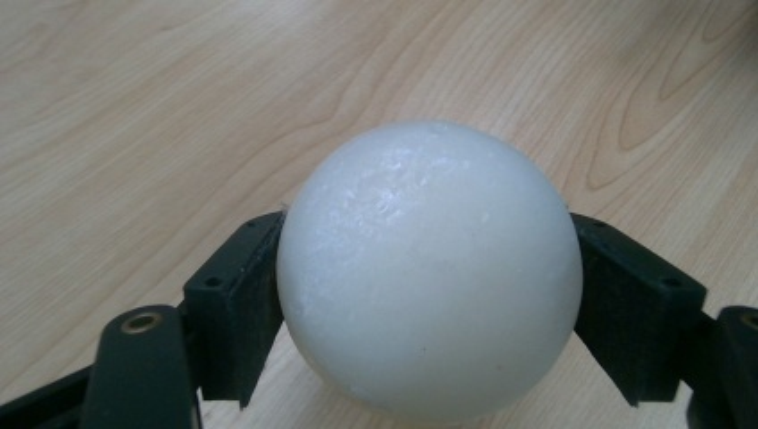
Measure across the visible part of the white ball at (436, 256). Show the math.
Physical span ≈ 5.7 cm
Endpoints: (364, 401), (496, 139)
Span in pixels = √((496 - 364)² + (401 - 139)²) = 293 px
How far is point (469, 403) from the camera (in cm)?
6.9
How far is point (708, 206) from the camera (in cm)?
17.2
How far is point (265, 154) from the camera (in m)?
0.181
